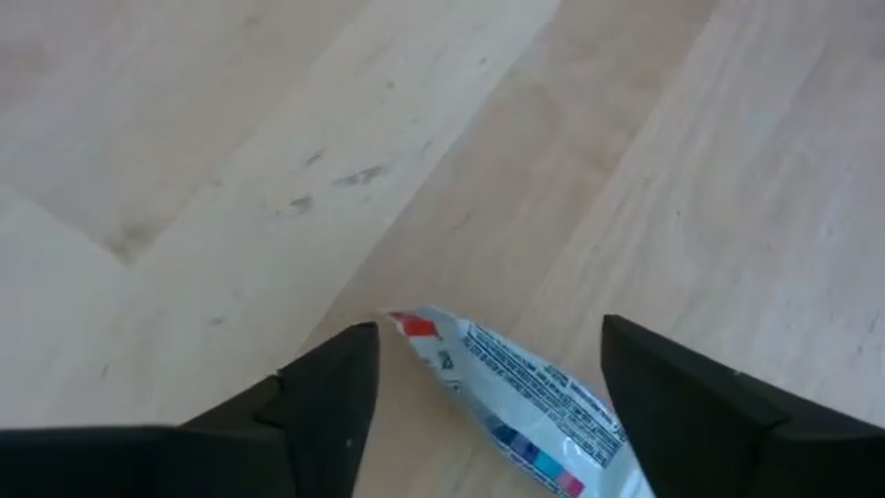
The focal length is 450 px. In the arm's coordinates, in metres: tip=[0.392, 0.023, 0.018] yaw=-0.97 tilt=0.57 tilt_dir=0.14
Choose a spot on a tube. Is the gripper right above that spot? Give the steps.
Tube: pixel (519, 400)
Spot straight below the gripper: (467, 331)
Error right in the picture ~ 0.011 m
Error up in the picture ~ -0.019 m
Picture right, in the arm's axes = (cos(yaw), sin(yaw)) = (cos(-0.97), sin(-0.97)) = (0.565, -0.825)
Picture up, in the arm's axes = (-sin(yaw), cos(yaw)) = (0.825, 0.565)
Move = error right * picture right + error up * picture up = 0.011 * (0.565, -0.825) + (-0.019) * (0.825, 0.565) = (-0.009, -0.020) m
New position = tip + move = (0.392, 0.023) + (-0.009, -0.020) = (0.383, 0.003) m
Distance to move = sqrt((-0.009)**2 + (-0.020)**2) = 0.022 m
Lined up (within 0.02 m)? 0.022 >= 0.02, so no
